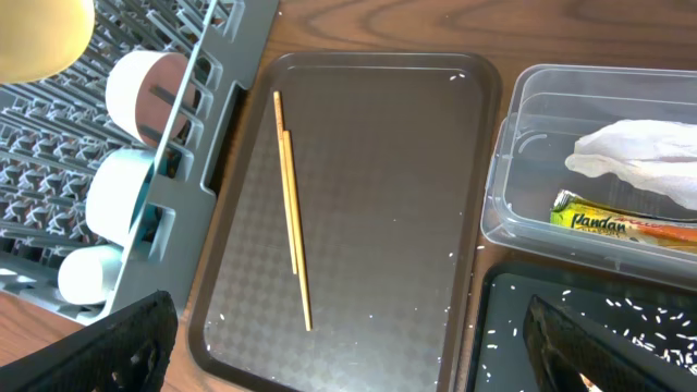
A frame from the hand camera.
the surface at <411, 97> depth estimate (m) = 0.413
the surface at <380, 175> depth estimate (m) = 0.401
the surface at <418, 344> depth estimate (m) = 0.342
the surface at <124, 161> depth estimate (m) = 0.373
the surface at <312, 97> depth estimate (m) = 0.456
